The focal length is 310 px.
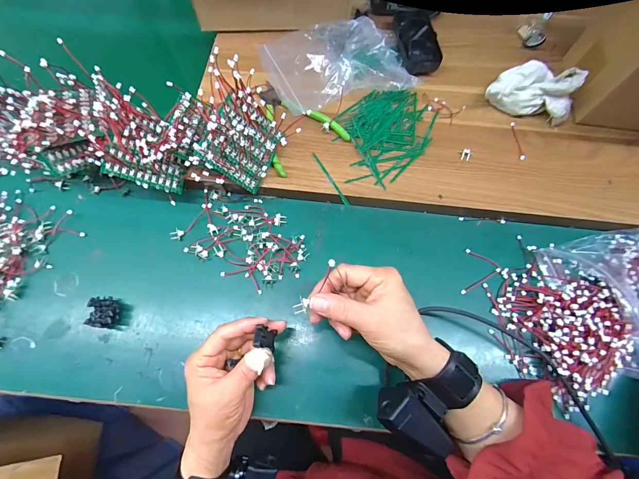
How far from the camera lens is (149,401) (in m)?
0.330

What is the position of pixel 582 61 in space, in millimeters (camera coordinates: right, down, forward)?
(355, -241, 421)

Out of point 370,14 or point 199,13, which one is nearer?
point 199,13

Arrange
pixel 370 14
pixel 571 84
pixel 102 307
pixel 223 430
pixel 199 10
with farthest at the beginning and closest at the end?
1. pixel 370 14
2. pixel 199 10
3. pixel 571 84
4. pixel 102 307
5. pixel 223 430

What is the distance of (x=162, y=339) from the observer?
35.2cm

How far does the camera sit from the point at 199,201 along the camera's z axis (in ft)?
1.335

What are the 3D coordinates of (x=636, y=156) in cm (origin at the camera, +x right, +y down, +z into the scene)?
(40.9, -10.7, 40.3)

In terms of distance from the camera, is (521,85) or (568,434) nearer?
(568,434)

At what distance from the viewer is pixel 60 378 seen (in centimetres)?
33.4

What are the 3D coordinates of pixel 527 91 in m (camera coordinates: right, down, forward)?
(0.264, -0.188, 0.396)

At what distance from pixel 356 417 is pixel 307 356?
8.0 cm

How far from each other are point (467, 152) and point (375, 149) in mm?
119

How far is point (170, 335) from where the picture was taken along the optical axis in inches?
13.93

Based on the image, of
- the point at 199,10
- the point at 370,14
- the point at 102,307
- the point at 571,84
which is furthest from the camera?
the point at 370,14

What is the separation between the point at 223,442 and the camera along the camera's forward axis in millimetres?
287

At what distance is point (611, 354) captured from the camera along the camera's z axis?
32.4cm

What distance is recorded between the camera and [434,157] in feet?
1.327

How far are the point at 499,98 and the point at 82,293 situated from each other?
0.578 metres

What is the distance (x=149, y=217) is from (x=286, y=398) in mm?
279

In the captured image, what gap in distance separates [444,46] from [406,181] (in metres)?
0.249

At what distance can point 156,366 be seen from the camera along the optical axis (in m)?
0.342

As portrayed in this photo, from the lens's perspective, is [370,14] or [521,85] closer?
[521,85]

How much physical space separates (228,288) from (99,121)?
230mm
